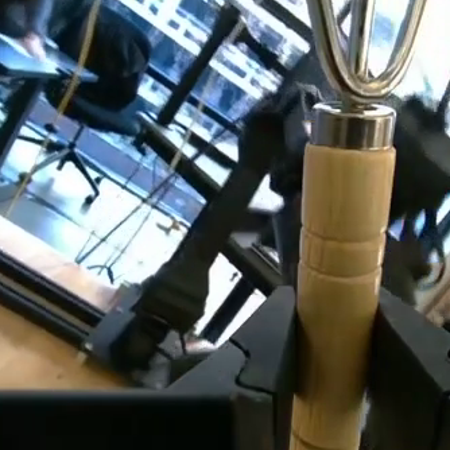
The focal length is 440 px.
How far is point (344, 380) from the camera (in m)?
0.094
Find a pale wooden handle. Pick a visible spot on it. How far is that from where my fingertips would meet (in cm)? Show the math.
Where the fingertips would meet: pixel (327, 306), depth: about 11.0 cm
Pale wooden handle: pixel (346, 175), depth: about 8.3 cm
Ahead = object depth - fingertip depth = 8.3 - 11.0 = -2.7 cm
Right of the fingertips: about 0.1 cm
Down from the fingertips: about -2.9 cm
Total distance = sqrt(ahead^2 + right^2 + down^2) = sqrt((-2.7)^2 + 0.1^2 + (-2.9)^2) = 4.0 cm
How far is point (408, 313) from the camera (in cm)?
8.8
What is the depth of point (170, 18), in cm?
276.8
